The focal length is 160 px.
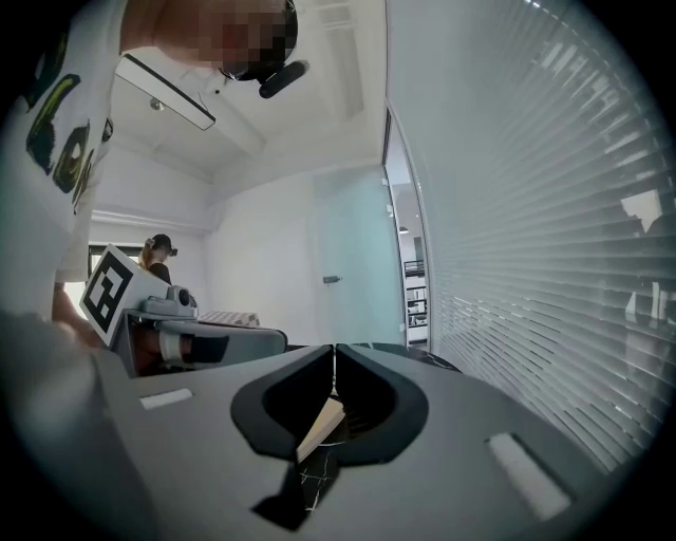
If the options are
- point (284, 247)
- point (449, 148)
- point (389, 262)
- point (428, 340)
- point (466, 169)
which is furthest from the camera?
point (284, 247)

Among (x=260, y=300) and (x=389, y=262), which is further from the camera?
(x=260, y=300)

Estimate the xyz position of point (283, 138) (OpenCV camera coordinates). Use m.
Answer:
(-0.890, -2.070, 2.102)

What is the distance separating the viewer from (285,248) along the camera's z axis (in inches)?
79.50

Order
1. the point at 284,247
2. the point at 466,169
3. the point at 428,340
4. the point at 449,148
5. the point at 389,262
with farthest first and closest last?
the point at 284,247 > the point at 389,262 > the point at 428,340 > the point at 449,148 > the point at 466,169

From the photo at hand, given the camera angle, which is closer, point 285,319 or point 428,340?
point 428,340

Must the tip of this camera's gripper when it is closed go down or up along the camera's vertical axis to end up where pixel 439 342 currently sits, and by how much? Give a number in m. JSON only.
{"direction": "down", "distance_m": 0.352}

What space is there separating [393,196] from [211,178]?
130.75 inches

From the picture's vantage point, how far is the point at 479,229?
39.2cm

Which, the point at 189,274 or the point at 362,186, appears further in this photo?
the point at 189,274

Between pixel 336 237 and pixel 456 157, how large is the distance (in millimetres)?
1527

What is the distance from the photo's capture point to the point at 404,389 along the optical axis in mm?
61

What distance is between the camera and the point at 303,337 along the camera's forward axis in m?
1.999

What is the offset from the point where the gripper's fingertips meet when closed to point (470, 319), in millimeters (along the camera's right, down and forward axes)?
(485, 138, 362)

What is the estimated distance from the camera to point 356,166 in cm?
182.7

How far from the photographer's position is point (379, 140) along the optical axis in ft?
5.006

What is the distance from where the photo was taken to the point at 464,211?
17.84 inches

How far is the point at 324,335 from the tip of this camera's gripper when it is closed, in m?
2.007

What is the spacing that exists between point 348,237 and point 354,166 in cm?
93.3

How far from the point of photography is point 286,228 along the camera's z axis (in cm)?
201.3

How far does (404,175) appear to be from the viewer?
1848mm

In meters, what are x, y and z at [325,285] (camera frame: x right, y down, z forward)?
(-0.155, 0.227, 1.909)

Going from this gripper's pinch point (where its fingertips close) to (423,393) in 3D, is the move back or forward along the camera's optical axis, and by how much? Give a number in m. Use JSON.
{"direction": "back", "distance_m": 0.050}

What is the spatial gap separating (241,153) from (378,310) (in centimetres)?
339.4

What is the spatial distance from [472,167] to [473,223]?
0.175 metres

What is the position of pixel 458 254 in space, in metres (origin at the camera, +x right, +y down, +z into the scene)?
(0.464, -0.050, 0.532)

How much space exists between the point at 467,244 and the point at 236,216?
2.811m
